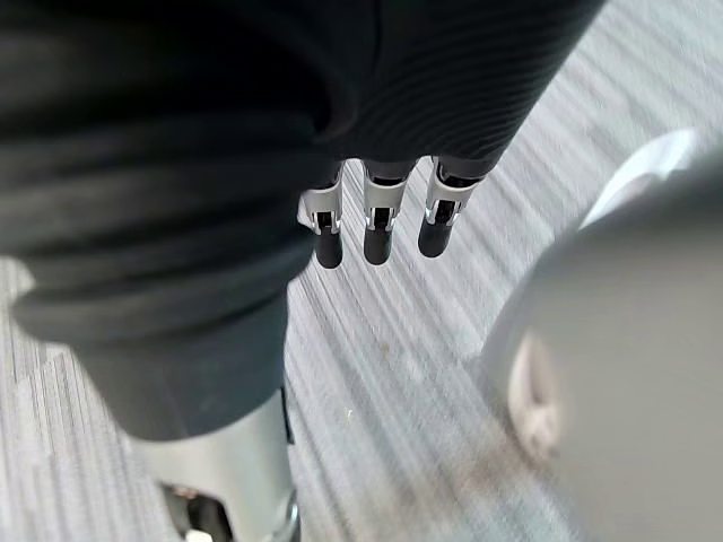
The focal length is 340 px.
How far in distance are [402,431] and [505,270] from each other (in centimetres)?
29.7

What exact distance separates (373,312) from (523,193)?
0.311 metres

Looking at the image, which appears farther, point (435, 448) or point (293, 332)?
point (293, 332)

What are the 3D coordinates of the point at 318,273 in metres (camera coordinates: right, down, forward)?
(-0.067, -0.020, 0.647)

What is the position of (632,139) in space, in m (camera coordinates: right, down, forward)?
(0.421, -0.219, 0.512)

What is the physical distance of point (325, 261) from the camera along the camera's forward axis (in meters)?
0.179

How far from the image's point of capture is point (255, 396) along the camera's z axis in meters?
0.067

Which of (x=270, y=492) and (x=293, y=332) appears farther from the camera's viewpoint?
(x=293, y=332)

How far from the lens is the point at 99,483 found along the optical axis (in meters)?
0.722

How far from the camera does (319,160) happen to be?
0.201 feet

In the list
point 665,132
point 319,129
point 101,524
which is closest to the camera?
point 319,129

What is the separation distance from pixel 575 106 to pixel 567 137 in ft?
0.182

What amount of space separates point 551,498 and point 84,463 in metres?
0.920

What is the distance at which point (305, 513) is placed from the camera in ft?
1.805

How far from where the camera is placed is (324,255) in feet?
0.565

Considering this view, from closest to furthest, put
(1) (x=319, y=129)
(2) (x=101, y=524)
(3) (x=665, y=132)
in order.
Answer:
1. (1) (x=319, y=129)
2. (3) (x=665, y=132)
3. (2) (x=101, y=524)

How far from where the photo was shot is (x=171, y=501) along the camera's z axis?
0.203 ft

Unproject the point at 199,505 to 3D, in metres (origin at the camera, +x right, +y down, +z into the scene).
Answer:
(-0.028, 0.041, 0.062)

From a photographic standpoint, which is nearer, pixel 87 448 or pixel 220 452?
pixel 220 452

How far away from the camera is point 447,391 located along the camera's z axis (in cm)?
51.9

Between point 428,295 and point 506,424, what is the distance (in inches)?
8.55

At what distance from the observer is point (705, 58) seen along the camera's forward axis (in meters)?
0.498
